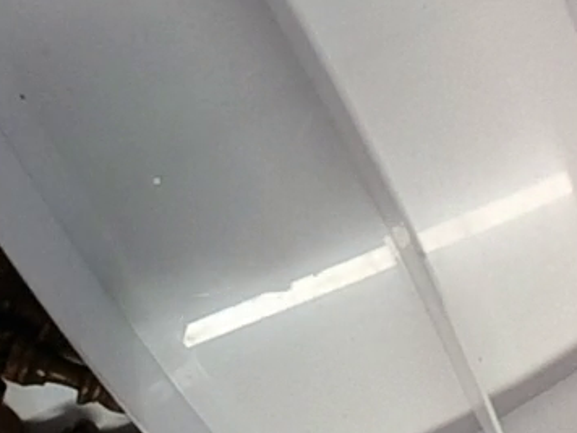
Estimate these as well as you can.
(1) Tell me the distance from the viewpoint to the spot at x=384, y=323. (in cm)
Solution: About 16 cm from the camera.
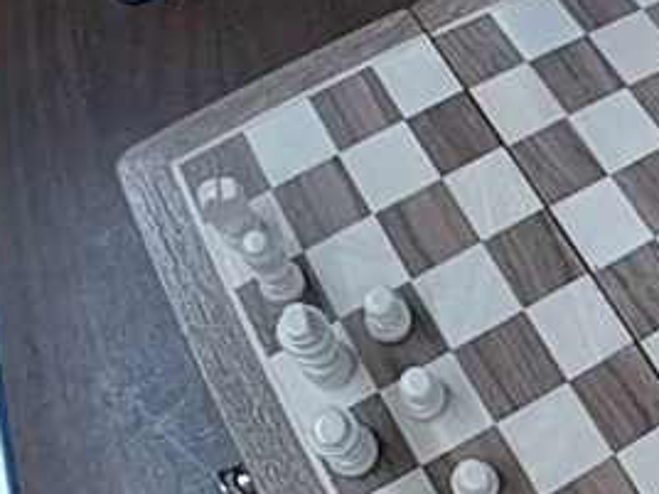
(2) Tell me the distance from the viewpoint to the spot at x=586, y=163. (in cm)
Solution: About 31 cm from the camera.
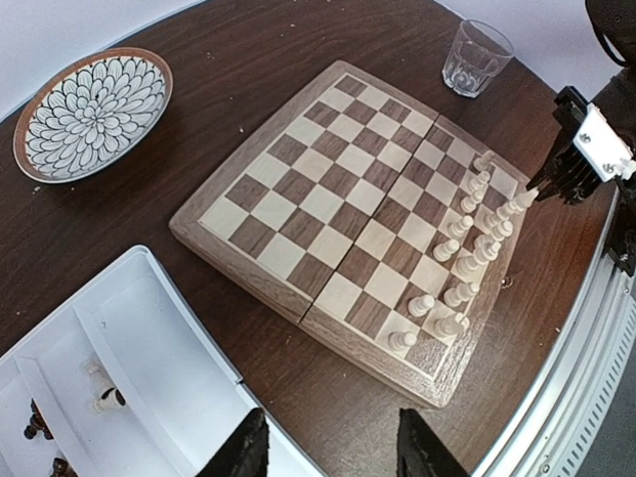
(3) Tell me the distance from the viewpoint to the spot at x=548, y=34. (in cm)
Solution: About 47 cm from the camera.
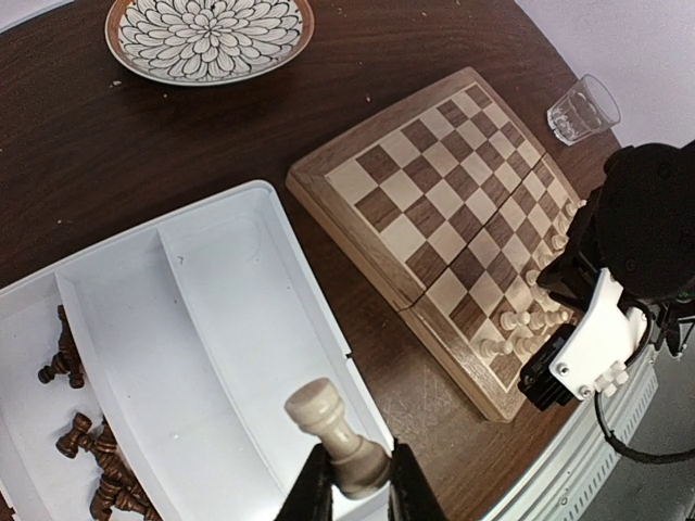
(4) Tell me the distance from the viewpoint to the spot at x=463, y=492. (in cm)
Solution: About 28 cm from the camera.
